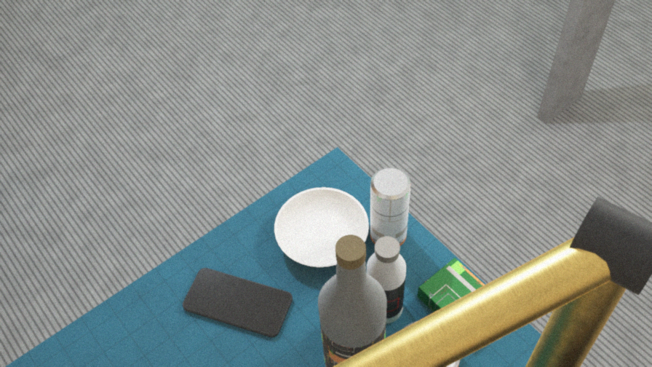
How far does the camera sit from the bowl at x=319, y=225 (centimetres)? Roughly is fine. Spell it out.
One hundred seven centimetres

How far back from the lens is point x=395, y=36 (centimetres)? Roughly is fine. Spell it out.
Two hundred sixty-five centimetres

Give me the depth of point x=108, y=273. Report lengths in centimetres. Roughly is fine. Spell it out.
Two hundred eleven centimetres

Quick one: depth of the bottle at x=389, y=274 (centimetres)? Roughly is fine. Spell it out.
Eighty-eight centimetres

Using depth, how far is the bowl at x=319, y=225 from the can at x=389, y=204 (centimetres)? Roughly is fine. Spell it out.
Sixteen centimetres

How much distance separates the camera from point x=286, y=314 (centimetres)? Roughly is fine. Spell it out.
Ninety-nine centimetres

